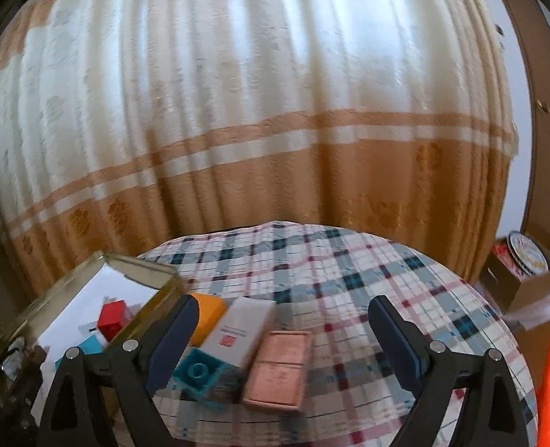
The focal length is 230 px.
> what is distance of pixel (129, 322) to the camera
15.7 cm
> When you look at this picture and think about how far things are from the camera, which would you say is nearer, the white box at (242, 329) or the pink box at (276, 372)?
the pink box
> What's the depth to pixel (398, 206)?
51.1 cm
